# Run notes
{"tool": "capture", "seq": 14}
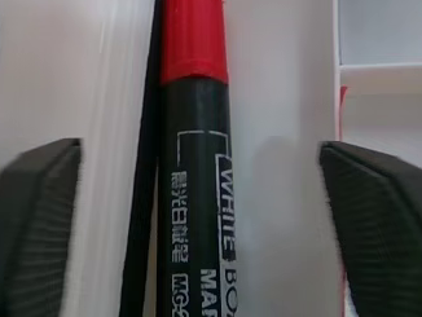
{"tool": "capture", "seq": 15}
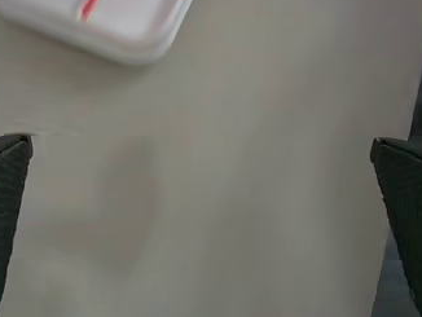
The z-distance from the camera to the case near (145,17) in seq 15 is 9 in.
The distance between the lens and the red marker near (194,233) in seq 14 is 5 in.
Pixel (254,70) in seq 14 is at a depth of 6 in.
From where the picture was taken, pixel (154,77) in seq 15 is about 9 in away.
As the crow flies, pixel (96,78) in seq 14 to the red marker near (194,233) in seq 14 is 2 in.
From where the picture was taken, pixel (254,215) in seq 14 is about 5 in away.
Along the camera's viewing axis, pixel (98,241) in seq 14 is 5 in out.
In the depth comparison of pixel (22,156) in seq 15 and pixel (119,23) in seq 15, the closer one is pixel (22,156) in seq 15.
